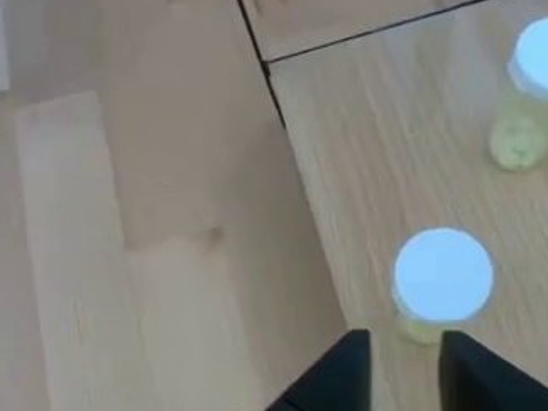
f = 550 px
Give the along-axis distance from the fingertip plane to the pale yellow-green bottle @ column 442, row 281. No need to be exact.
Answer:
Looks like 4 centimetres.
